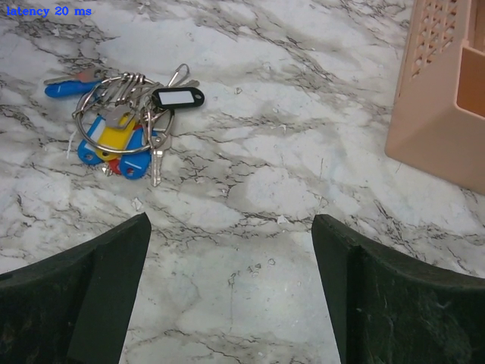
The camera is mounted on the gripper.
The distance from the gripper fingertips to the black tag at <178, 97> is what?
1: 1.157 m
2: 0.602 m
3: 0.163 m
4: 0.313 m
3
